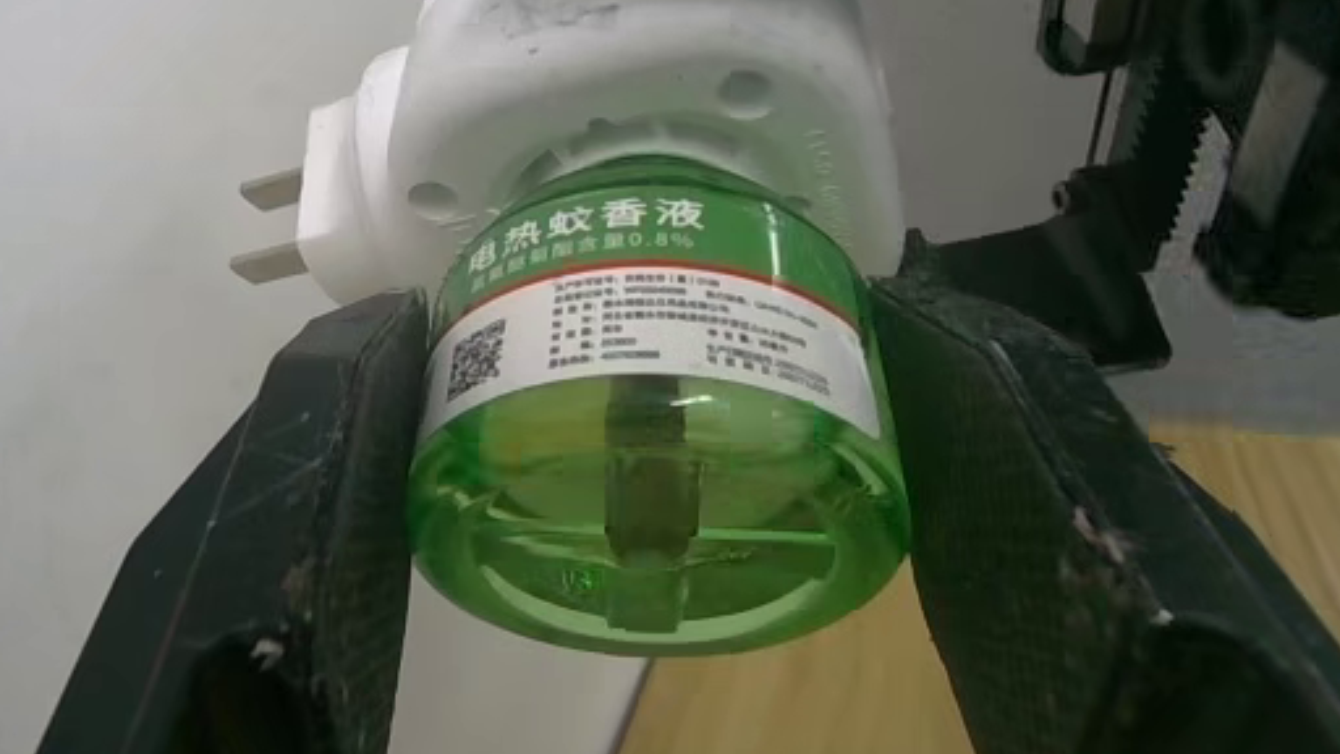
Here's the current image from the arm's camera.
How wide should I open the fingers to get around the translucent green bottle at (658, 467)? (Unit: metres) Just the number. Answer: 0.035
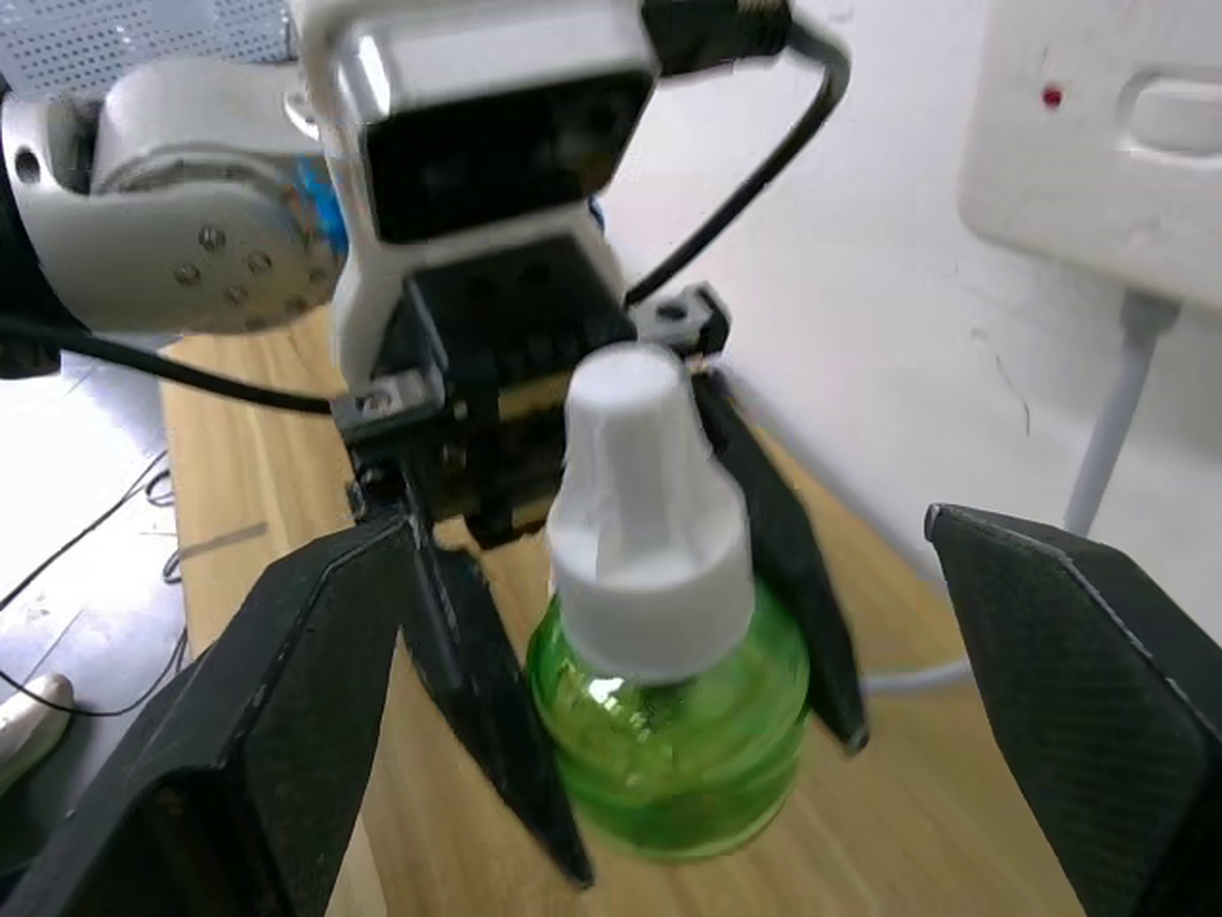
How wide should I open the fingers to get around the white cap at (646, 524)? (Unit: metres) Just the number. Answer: 0.026
